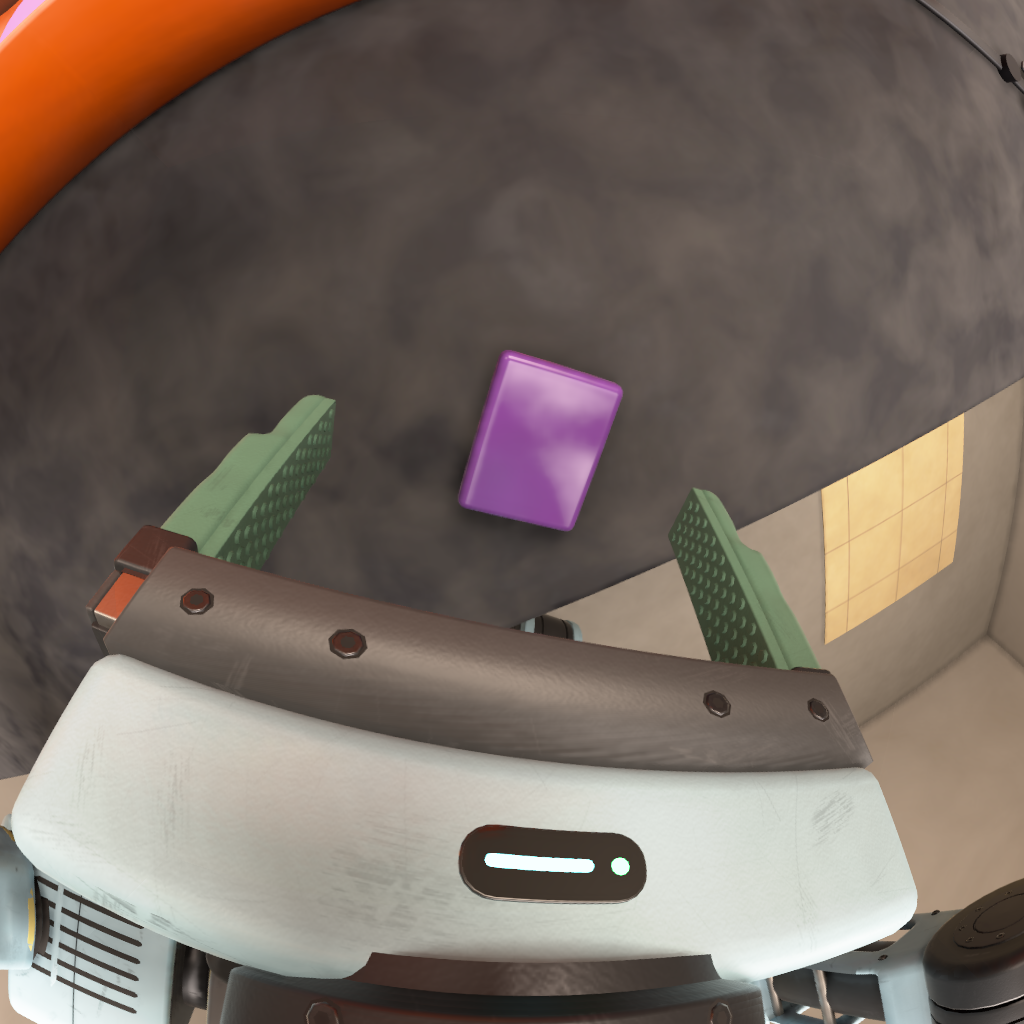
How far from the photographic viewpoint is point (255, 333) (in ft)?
0.54

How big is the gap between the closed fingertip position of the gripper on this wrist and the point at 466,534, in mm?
62

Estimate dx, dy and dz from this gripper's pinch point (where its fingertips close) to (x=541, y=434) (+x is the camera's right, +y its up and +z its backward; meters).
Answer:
(0.010, 0.016, -0.031)

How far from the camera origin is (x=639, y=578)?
1134 millimetres

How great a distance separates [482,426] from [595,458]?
0.04 meters

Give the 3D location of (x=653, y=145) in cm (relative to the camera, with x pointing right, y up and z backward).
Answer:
(5.3, 13.7, -15.1)

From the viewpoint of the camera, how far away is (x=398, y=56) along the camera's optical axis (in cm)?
12.7

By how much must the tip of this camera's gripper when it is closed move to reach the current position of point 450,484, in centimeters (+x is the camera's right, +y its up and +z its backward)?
(-2.4, -0.2, -4.6)

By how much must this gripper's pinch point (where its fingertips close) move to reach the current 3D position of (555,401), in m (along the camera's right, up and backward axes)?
(0.015, 0.027, -0.027)

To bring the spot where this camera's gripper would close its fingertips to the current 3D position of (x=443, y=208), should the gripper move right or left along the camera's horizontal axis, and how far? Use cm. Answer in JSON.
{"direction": "left", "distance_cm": 2.4}

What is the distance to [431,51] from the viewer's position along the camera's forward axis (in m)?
0.13

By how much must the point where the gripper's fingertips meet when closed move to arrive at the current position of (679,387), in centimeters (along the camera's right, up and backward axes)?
(6.7, 3.7, -4.0)

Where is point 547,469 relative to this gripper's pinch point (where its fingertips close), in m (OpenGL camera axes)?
(0.013, 0.003, -0.037)

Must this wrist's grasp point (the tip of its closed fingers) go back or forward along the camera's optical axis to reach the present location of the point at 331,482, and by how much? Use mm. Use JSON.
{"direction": "forward", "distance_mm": 39}

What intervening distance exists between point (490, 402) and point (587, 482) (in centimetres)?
4.9

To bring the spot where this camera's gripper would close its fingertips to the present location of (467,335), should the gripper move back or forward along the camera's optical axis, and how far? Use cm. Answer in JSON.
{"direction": "forward", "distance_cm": 2.3}

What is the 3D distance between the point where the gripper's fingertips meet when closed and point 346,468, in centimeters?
7.5

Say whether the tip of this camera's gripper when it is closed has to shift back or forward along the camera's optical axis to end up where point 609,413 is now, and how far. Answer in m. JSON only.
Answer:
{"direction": "forward", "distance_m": 0.031}

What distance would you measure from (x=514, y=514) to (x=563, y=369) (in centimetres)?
5.8

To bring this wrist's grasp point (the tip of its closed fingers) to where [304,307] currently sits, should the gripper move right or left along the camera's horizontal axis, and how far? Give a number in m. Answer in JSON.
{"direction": "left", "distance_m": 0.075}
